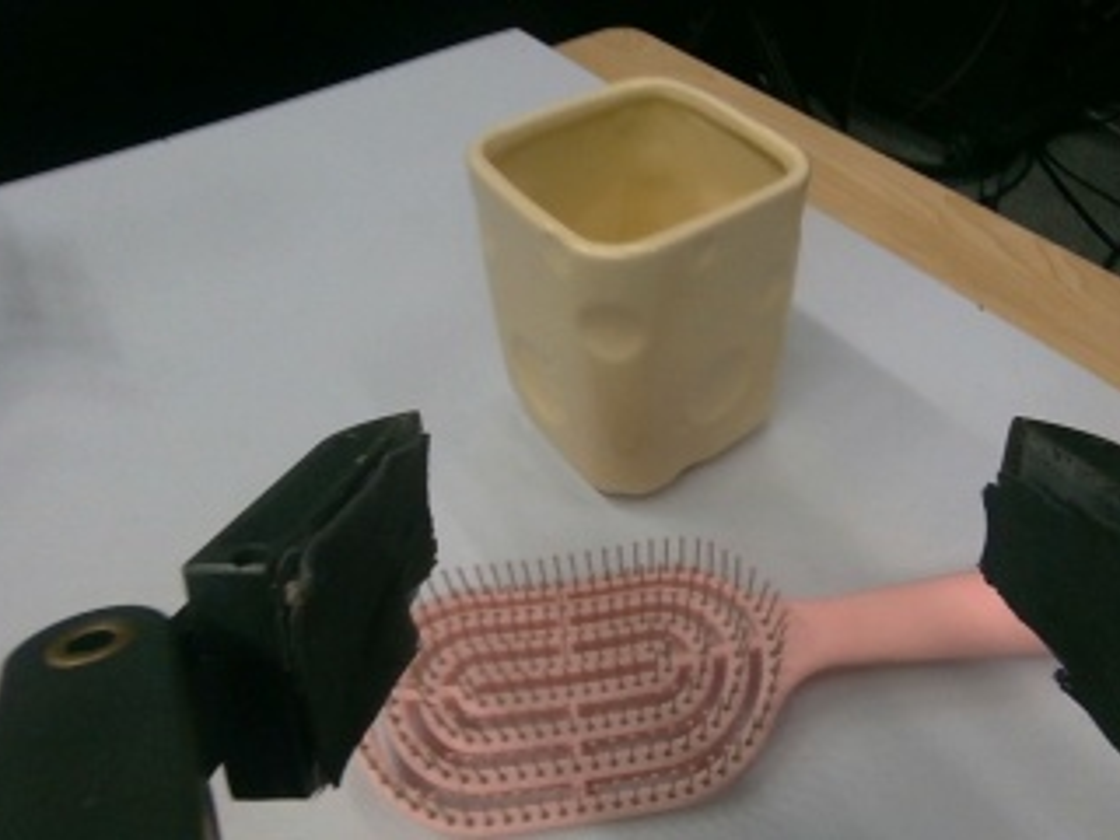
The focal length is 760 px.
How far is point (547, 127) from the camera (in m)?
0.236
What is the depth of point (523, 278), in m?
0.219
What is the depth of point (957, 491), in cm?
26.7
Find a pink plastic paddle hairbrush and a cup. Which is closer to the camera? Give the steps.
Pink plastic paddle hairbrush: at (610, 666), depth ≈ 21.7 cm
Cup: at (635, 183), depth ≈ 26.6 cm
Compare the depths: 21.7 < 26.6
Answer: pink plastic paddle hairbrush
